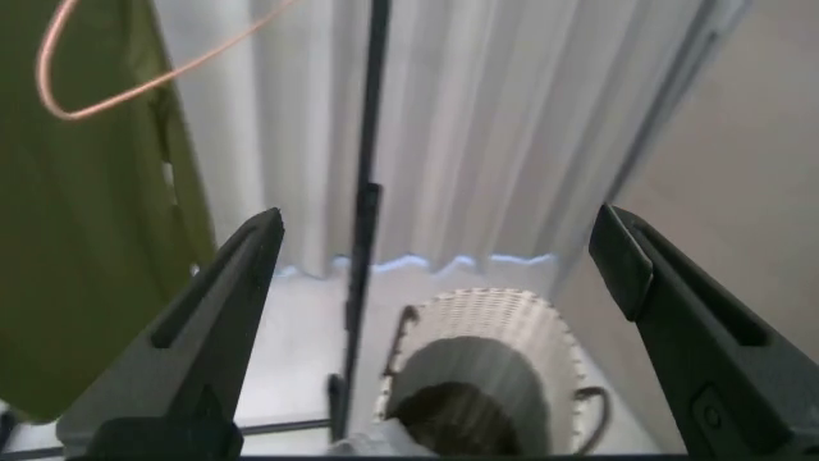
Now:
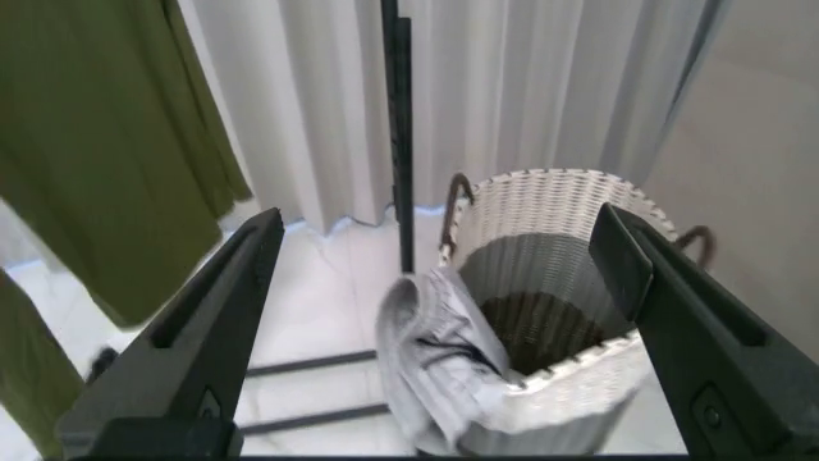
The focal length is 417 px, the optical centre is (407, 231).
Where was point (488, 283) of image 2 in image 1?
[423, 374]
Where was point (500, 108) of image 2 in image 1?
[455, 187]
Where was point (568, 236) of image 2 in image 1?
[499, 341]
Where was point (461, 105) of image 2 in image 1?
[419, 178]
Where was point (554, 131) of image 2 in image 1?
[501, 212]
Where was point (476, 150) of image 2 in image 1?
[428, 218]
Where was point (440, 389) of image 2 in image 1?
out of view
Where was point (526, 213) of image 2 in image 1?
[464, 320]
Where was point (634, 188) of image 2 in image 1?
[558, 316]
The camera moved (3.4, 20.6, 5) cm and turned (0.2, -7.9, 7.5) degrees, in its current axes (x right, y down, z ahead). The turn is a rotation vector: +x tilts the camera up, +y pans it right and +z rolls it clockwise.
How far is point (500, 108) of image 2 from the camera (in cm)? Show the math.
Same point in image 1: (455, 187)
Lens distortion: small
Corrected for the turn = (455, 187) rotated by (-0.2, 7.9, -7.5) degrees = (508, 178)
Shift in y = 178 - 108 = 70 px
Pixels from centre = 178 - 231 = -53 px
Depth = (focal length × move down - pixels from centre × move ahead) / shift = (417 × 20.6 - (-53) × 5) / 70 = (8590.2 - (-265)) / 70 = 8855.2 / 70 = 126.5 cm
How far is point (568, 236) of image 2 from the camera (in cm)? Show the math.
Same point in image 1: (499, 341)
Lens distortion: small
Corrected for the turn = (499, 341) rotated by (-0.2, 7.9, -7.5) degrees = (576, 330)
Shift in y = 330 - 236 = 94 px
Pixels from centre = 330 - 231 = 99 px
Depth = (focal length × move down - pixels from centre × move ahead) / shift = (417 × 20.6 - 99 × 5) / 94 = (8590.2 - 495) / 94 = 8095.2 / 94 = 86.1 cm
